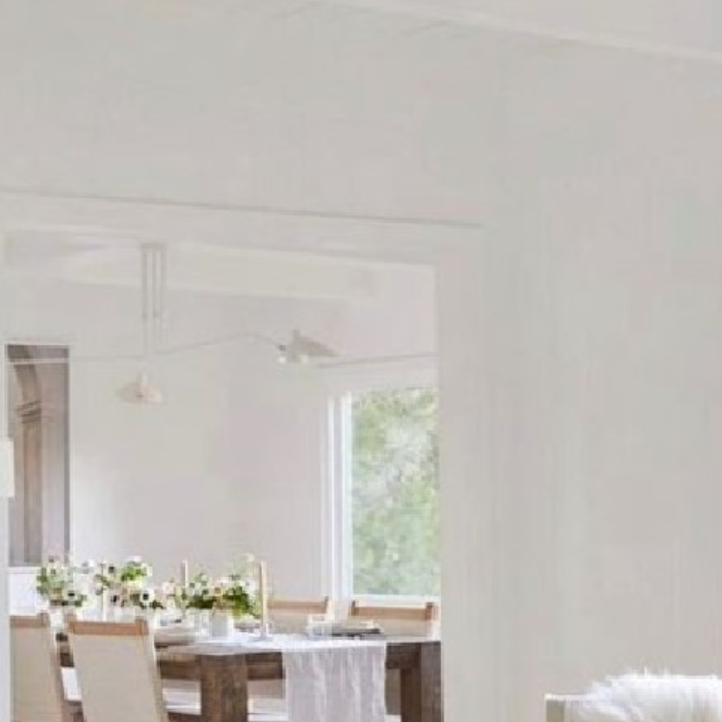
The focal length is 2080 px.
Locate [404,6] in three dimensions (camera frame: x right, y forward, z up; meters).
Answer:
(0.09, 4.60, 0.77)

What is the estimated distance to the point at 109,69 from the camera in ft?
17.1

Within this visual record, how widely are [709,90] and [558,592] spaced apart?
142cm

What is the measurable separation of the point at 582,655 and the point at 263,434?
16.2 feet

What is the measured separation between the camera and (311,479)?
10.3 metres

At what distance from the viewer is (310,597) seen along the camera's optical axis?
10248mm

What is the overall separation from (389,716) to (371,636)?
2256 mm

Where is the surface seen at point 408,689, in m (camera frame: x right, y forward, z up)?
(0.17, 7.36, -1.17)

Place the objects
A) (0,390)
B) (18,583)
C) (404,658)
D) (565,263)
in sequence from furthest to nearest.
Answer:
1. (18,583)
2. (404,658)
3. (565,263)
4. (0,390)

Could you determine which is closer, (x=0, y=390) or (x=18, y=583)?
(x=0, y=390)

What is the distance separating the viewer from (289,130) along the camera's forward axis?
18.2 ft

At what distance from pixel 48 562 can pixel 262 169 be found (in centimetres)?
426

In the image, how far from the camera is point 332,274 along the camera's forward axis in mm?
9929

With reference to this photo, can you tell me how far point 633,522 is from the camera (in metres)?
5.61

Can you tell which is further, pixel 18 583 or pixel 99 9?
pixel 18 583

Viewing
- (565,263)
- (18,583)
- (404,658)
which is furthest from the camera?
(18,583)

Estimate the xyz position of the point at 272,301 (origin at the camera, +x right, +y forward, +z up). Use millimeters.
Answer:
(-447, 10554, 302)

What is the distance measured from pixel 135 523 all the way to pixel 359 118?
15.8ft

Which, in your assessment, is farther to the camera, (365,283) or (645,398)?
(365,283)

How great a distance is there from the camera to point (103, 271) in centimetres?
930

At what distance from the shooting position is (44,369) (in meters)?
9.90

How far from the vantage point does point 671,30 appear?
5.03m

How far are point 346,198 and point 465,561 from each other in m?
1.10
